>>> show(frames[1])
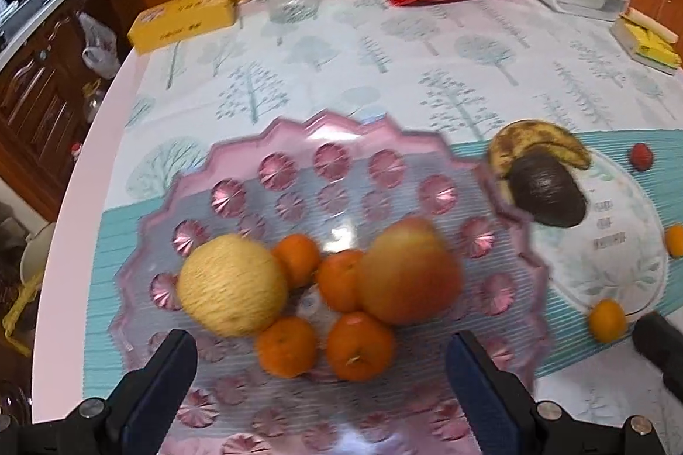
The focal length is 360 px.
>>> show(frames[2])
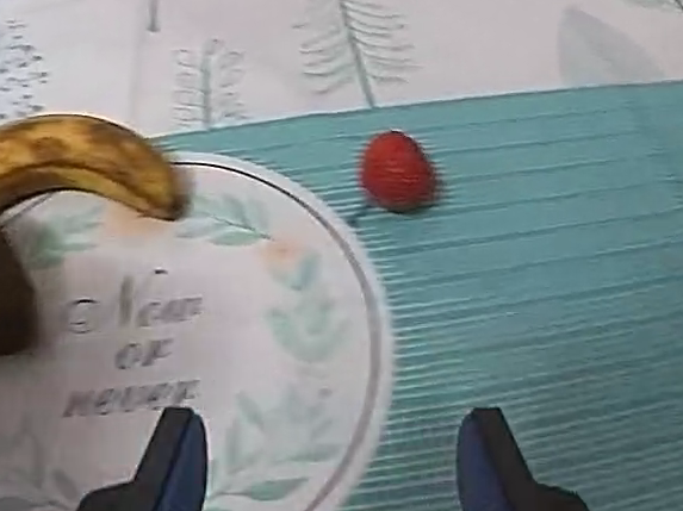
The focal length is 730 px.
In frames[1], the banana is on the right.
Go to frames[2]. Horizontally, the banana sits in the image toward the left.
